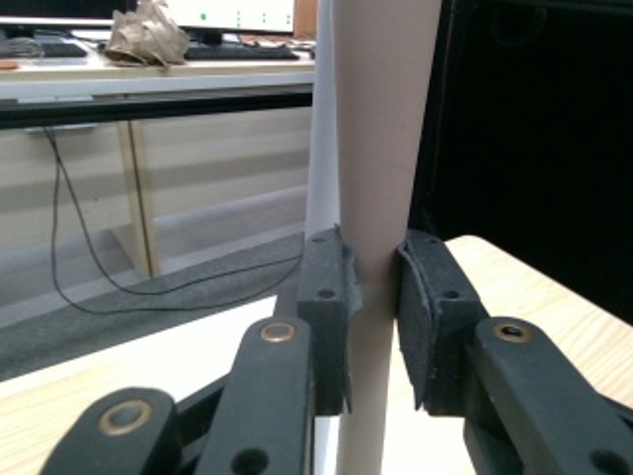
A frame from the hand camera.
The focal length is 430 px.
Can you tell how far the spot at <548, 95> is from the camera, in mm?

1217mm.

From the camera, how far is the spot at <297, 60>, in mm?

1632mm.

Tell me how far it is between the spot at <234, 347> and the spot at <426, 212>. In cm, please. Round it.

134cm.

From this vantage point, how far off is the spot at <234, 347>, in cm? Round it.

47cm.

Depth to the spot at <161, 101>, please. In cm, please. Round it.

94cm.

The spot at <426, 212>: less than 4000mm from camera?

Yes.

